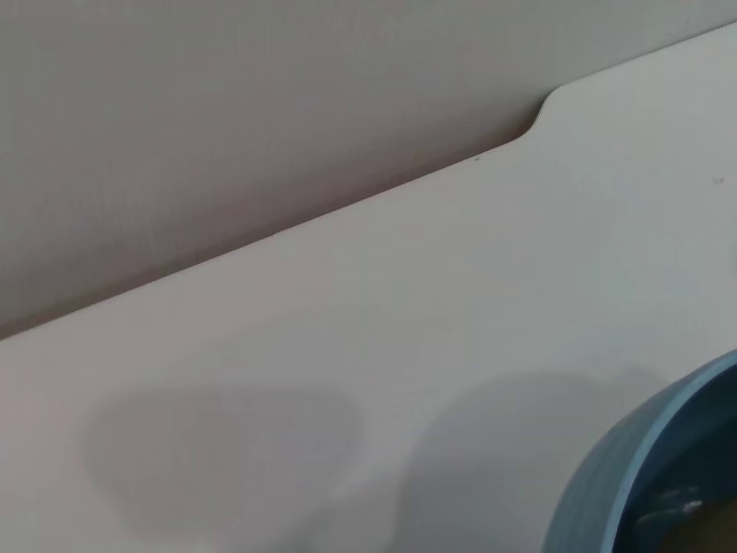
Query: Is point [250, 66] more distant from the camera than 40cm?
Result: No.
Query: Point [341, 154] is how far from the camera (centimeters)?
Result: 35.9cm.
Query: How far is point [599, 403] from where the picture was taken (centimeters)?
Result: 31.1cm.
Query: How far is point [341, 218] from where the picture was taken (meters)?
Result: 0.352m.
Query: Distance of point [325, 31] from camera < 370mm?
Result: Yes.
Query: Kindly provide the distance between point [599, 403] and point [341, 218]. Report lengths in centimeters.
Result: 14.9cm.
